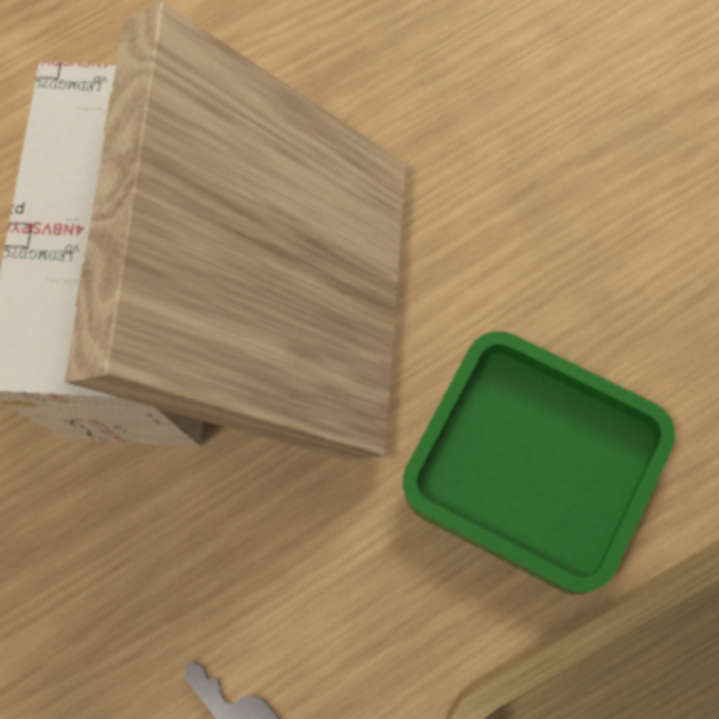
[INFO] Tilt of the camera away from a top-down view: 17 degrees
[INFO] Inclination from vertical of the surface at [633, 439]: 90 degrees
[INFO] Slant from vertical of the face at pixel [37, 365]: 90 degrees
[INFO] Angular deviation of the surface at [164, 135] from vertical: 36 degrees
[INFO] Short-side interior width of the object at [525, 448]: 7 cm
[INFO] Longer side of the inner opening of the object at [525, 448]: 8 cm
